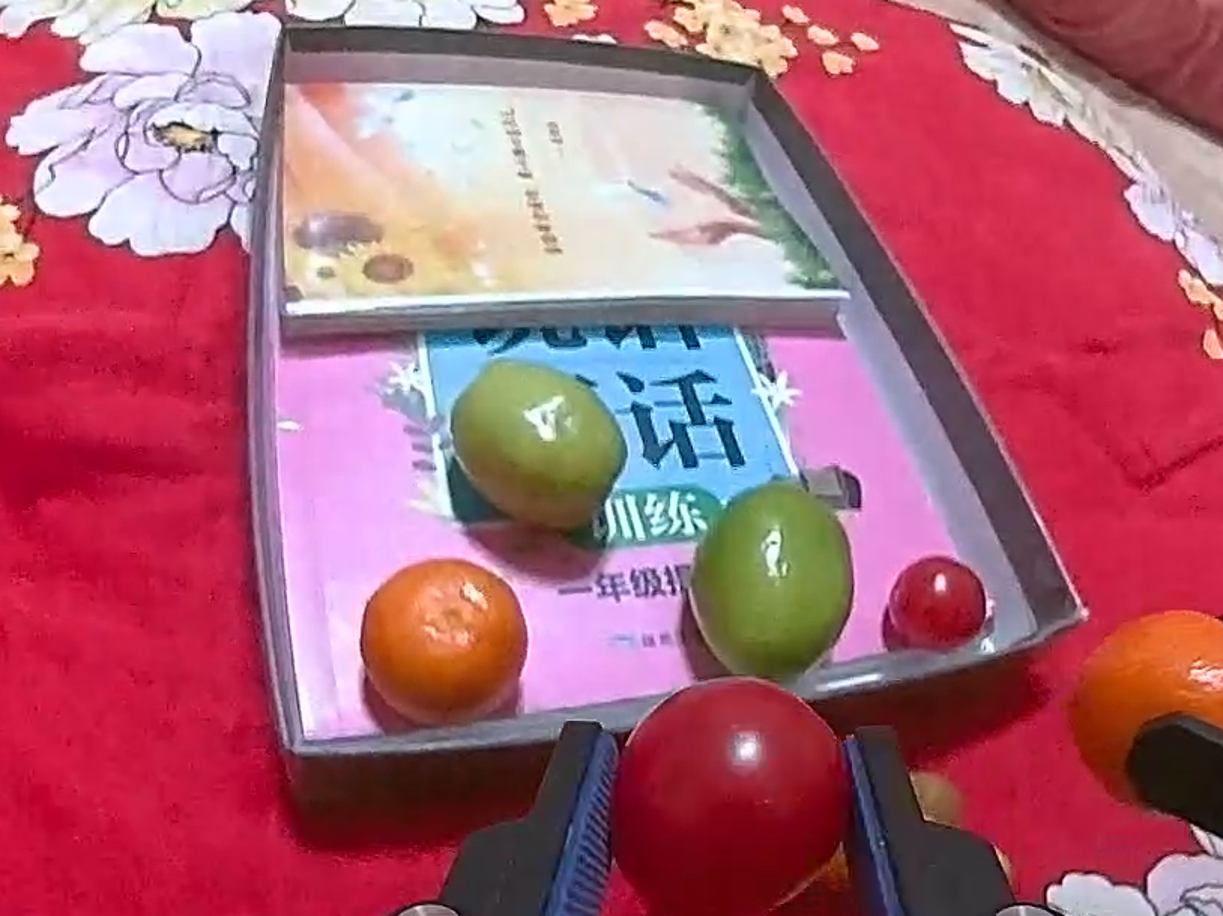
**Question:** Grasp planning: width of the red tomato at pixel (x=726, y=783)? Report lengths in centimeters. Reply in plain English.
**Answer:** The width of the red tomato at pixel (x=726, y=783) is 2.8 cm.

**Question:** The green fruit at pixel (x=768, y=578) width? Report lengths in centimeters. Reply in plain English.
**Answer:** The real-world width of the green fruit at pixel (x=768, y=578) is close to 4.2 cm.

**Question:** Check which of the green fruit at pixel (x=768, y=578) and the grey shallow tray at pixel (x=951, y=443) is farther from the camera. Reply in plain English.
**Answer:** Of the two, the green fruit at pixel (x=768, y=578) and the grey shallow tray at pixel (x=951, y=443), the farther is the grey shallow tray.

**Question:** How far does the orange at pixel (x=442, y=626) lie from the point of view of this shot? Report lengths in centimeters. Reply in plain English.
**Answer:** The z-distance from the camera to the orange at pixel (x=442, y=626) is 19.6 cm.

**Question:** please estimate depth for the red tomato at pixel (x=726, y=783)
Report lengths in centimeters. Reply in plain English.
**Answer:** Looking through the camera, the red tomato at pixel (x=726, y=783) is about 10.4 cm away.

